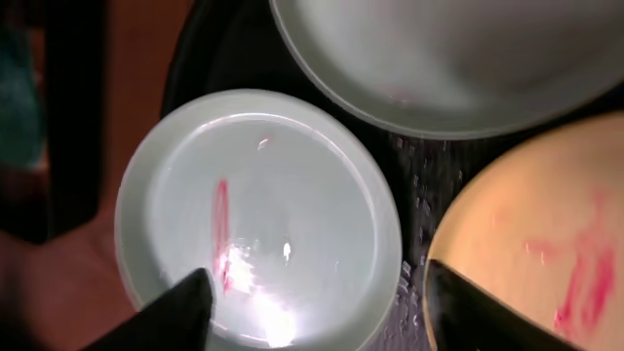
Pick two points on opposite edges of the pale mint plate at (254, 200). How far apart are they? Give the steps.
Physical size: about 18.8 cm
Opposite edges: (115, 220), (397, 220)
Size in pixels = 397 - 115 = 282 px
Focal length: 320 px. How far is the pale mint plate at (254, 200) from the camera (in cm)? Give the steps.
Distance from the camera = focal length * physical size / size in pixels = 320 * 18.8 / 282 = 21.3 cm
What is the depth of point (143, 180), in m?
0.215
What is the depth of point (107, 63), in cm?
25.6
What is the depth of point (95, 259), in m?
0.294
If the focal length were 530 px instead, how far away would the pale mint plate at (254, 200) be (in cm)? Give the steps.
Distance from the camera = focal length * physical size / size in pixels = 530 * 18.8 / 282 = 35.3 cm
